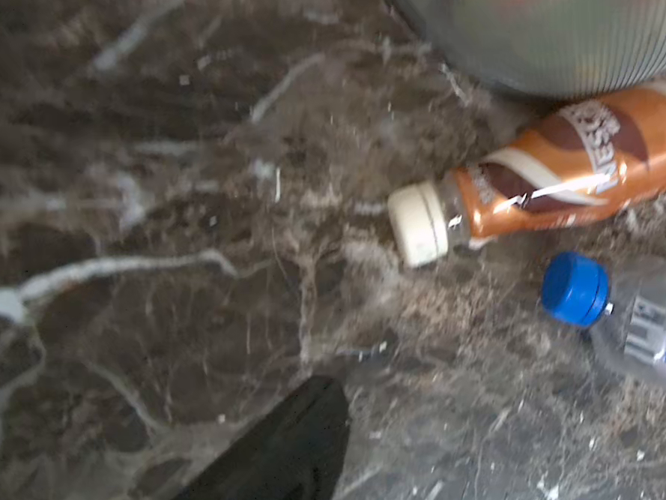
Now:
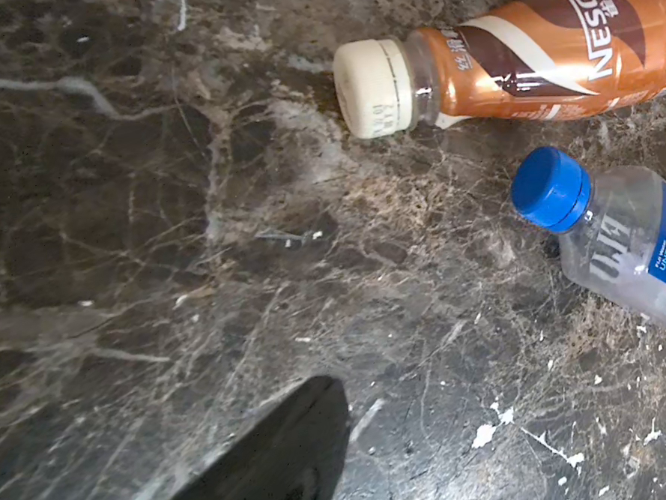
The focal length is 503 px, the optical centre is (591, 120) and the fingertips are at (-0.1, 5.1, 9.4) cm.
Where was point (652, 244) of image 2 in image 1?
out of view
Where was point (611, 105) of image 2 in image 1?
[625, 205]
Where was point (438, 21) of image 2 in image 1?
[473, 150]
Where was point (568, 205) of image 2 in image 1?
[588, 302]
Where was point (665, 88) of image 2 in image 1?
out of view
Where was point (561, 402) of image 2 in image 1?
[604, 479]
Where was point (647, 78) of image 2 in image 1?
[654, 178]
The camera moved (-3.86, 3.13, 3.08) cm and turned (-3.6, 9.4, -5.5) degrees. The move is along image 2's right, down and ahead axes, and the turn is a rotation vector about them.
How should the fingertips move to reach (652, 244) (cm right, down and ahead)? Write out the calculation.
Match in image 1: out of view, so can't triangulate
Estimated depth ≈ 21.8 cm
Right of the camera ≈ 2.6 cm
Down from the camera ≈ 5.0 cm
From the fingertips = (right, down, depth) − fingertips = (2.6, 5.0, 21.8) − (-0.1, 5.1, 9.4) = (2.7, -0.1, 12.4) cm
Between the fingers? no
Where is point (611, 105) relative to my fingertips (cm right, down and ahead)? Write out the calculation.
Match in image 1: (625, 205)
Lens distortion: small
Without the rotation = (625, 205) rotated by (3.6, -9.4, 5.5) degrees = (536, 172)
Disparity in x = 536 − 611 = -75 px
Pixels from centre = 536 − 591 = -55 px
Depth = (focal length × move right − pixels from centre × move ahead) ÷ disparity = (503 × (-3.86) − (-55) × 3.08) ÷ (-75) = (-1941.58 − (-169.4)) ÷ (-75) = -1772.18 ÷ (-75) = 23.6 cm
Right of the camera = (x − centre x) × depth ÷ focal length = (611 − 591) × 23.6 ÷ 503 = 0.9 cm
Down from the camera = (y − centre y) × depth ÷ focal length = (105 − 120) × 23.6 ÷ 503 = -0.7 cm
From the fingertips = (right, down, depth) − fingertips = (0.9, -0.7, 23.6) − (-0.1, 5.1, 9.4) = (1.0, -5.8, 14.2) cm
Between the fingers? no
